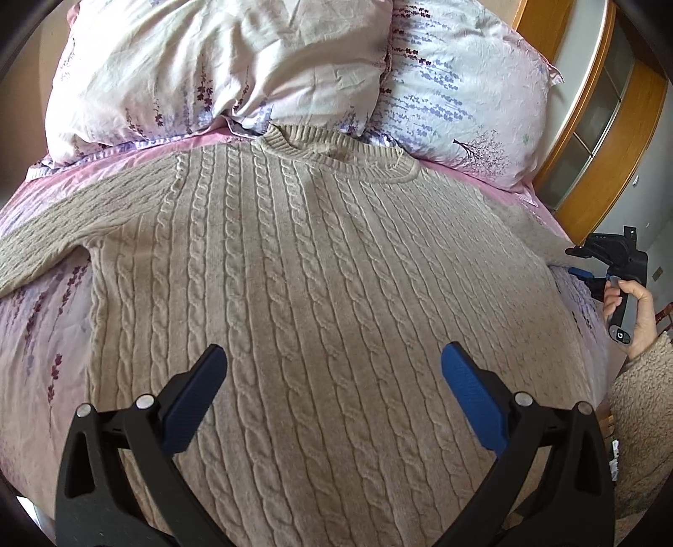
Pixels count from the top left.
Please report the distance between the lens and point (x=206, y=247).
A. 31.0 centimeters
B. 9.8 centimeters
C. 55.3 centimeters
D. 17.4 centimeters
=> D. 17.4 centimeters
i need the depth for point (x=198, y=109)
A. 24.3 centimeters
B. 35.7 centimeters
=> A. 24.3 centimeters
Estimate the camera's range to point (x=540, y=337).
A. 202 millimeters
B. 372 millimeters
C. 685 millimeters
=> A. 202 millimeters
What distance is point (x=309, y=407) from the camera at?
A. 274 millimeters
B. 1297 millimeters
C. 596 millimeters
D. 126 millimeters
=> D. 126 millimeters
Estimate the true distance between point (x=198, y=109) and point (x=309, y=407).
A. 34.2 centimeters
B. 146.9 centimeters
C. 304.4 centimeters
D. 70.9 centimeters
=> A. 34.2 centimeters
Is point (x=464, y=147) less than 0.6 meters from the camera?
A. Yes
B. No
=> A. Yes
